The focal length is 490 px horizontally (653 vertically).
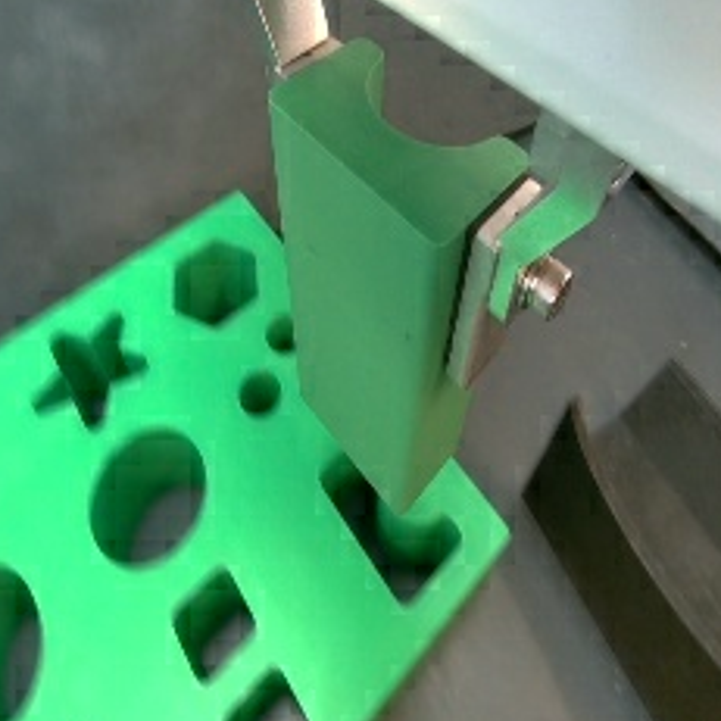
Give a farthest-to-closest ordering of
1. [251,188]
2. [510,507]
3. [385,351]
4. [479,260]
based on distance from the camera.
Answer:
[251,188] → [510,507] → [385,351] → [479,260]

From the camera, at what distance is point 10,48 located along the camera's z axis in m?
0.295

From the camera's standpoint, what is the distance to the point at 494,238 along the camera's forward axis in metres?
0.105

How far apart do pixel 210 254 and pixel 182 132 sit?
0.080 m

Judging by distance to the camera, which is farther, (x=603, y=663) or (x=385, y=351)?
(x=603, y=663)

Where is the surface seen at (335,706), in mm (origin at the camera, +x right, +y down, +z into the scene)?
(-10, 102, 190)

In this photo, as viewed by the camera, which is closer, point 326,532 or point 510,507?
point 326,532

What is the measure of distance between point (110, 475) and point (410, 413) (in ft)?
0.563

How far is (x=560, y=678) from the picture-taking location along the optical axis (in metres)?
0.242

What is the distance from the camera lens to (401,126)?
39.2 centimetres

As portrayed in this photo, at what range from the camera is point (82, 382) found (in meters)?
0.282

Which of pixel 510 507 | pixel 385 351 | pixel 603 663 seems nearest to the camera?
pixel 385 351

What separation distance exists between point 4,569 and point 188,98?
242mm

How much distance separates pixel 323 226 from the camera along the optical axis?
13.3 cm

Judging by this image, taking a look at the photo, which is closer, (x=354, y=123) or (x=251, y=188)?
(x=354, y=123)

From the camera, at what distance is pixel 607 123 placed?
66 mm

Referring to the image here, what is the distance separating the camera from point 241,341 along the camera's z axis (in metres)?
0.267

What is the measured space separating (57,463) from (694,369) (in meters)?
0.387

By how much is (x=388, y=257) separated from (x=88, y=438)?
0.192 meters

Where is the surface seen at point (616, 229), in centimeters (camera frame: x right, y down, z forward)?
(20.4, -7.9, 39.1)

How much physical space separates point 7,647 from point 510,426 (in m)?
0.287

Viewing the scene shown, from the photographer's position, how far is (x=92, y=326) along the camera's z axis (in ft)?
0.883

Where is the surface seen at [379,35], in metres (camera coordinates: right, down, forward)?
(0.014, -0.187, 0.377)
